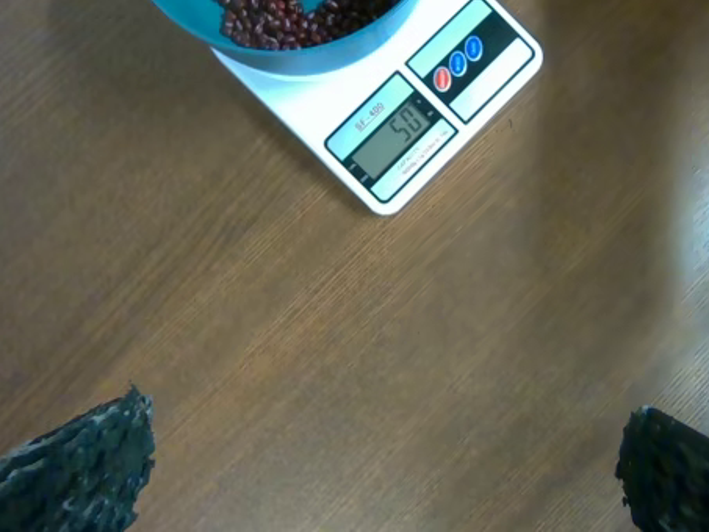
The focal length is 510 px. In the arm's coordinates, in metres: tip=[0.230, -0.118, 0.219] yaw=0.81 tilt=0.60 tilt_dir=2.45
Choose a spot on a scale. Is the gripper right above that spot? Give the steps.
Scale: at (385, 116)
Going straight down, the gripper lands at: (411, 355)
Gap right in the picture ≈ -0.017 m
Gap up in the picture ≈ 0.150 m
Picture right, in the arm's axes = (cos(yaw), sin(yaw)) = (cos(0.81), sin(0.81)) = (0.689, 0.724)
Picture up, in the arm's axes = (-sin(yaw), cos(yaw)) = (-0.724, 0.689)
Move = gap right × picture right + gap up × picture up = -0.017 × (0.689, 0.724) + 0.150 × (-0.724, 0.689) = (-0.120, 0.091) m
Goal = tip + move = (0.230, -0.118) + (-0.120, 0.091) = (0.110, -0.027) m
Length of the move = √((-0.120)² + 0.091²) = 0.151 m
Lined up (within 0.02 m)? 0.151 ≥ 0.02, so no
